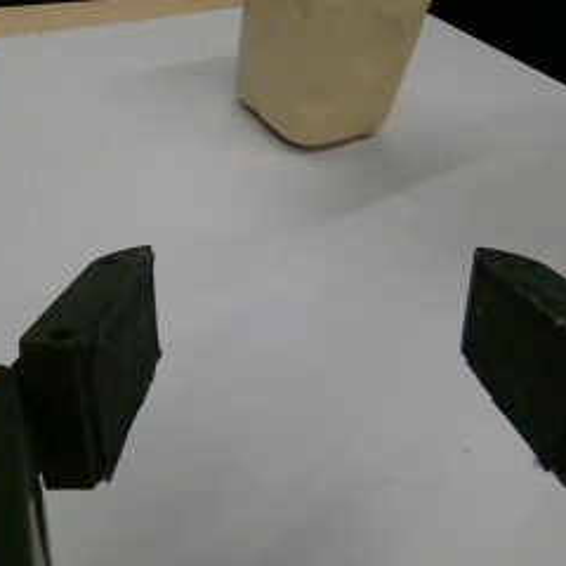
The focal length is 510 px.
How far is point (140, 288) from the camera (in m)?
0.095
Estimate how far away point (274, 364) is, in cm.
19.9
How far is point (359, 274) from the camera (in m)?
0.242
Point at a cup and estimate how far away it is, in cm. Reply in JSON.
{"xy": [328, 64], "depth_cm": 26.4}
